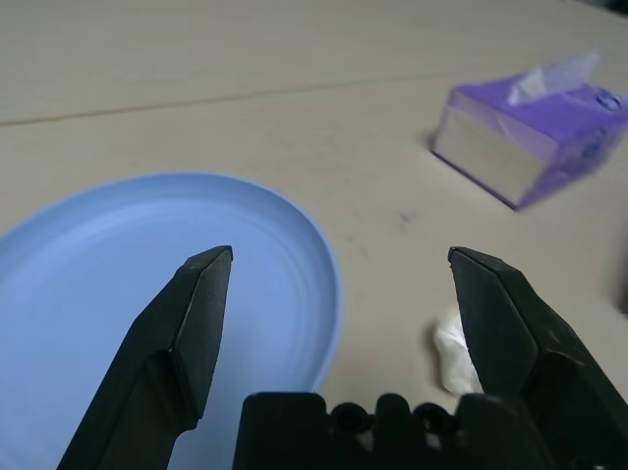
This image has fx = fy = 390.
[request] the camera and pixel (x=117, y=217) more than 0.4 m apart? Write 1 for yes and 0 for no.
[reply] 0
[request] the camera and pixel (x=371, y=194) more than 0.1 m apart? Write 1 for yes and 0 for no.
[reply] 1
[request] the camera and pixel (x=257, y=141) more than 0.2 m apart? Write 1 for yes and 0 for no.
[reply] 1
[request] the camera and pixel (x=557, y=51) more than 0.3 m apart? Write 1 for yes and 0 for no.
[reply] 1
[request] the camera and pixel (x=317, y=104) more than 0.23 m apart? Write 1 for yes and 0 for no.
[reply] 1
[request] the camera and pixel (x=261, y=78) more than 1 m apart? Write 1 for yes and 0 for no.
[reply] 0
